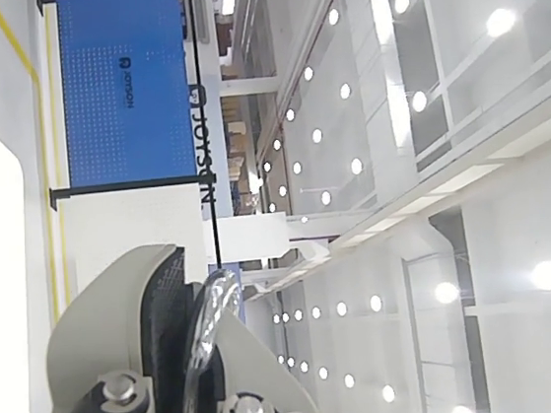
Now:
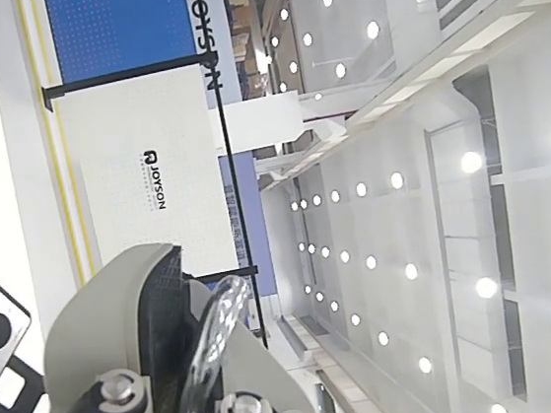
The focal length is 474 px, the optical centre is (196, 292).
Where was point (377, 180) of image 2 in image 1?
[356, 301]
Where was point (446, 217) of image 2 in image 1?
[423, 342]
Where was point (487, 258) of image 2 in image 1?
[462, 386]
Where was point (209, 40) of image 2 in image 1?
[207, 160]
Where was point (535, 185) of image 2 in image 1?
[507, 319]
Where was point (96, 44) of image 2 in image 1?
[105, 157]
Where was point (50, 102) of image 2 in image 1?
[56, 202]
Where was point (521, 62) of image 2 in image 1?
[492, 206]
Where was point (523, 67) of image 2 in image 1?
[494, 211]
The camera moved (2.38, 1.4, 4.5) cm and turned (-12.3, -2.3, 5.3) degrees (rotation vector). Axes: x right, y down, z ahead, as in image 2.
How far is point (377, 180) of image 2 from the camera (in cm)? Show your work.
Match in image 1: (356, 301)
Lens distortion: small
With the camera's turn undone = (356, 301) rotated by (12.3, 2.3, -5.3) degrees = (377, 181)
Disparity in y = 181 − 180 = 1 px, too small to triangulate
Estimated depth ≈ 623.8 cm
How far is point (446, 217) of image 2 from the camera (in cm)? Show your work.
Match in image 1: (423, 342)
Lens distortion: small
With the camera's turn undone = (423, 342) rotated by (12.3, 2.3, -5.3) degrees = (447, 217)
Disparity in x = 447 − 446 = 1 px, too small to triangulate
Estimated depth ≈ 521.9 cm
